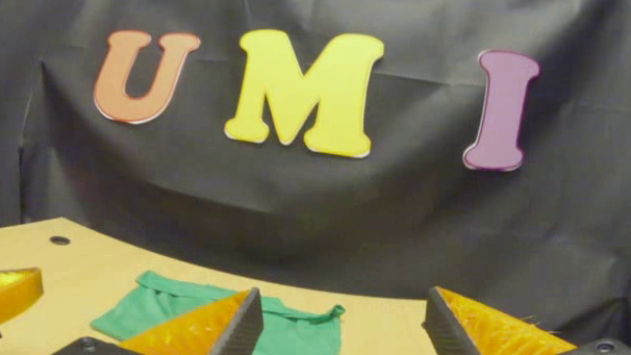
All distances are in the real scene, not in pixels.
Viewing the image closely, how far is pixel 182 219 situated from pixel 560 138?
0.93 metres

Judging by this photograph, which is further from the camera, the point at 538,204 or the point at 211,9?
the point at 211,9

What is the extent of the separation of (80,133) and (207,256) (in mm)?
545

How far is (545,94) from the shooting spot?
61.0 cm

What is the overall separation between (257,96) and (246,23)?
231 millimetres

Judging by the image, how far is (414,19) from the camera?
2.210 ft

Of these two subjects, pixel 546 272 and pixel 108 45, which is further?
pixel 108 45

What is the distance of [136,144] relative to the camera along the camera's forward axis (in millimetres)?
770

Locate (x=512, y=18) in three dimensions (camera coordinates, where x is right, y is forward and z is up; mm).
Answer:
(479, 625, 437)

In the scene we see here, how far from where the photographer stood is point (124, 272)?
618 millimetres

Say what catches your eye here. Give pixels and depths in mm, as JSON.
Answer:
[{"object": "shirt", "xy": [294, 347], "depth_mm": 477}]

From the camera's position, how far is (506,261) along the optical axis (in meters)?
0.66

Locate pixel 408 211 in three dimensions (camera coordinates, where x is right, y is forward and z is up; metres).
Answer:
(0.201, 0.704, -0.087)

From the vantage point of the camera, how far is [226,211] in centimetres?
75.4

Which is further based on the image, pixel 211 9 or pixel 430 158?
pixel 211 9

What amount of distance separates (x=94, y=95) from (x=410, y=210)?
0.92 meters

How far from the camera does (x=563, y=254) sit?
59.9 cm

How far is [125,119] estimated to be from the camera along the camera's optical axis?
2.536 ft
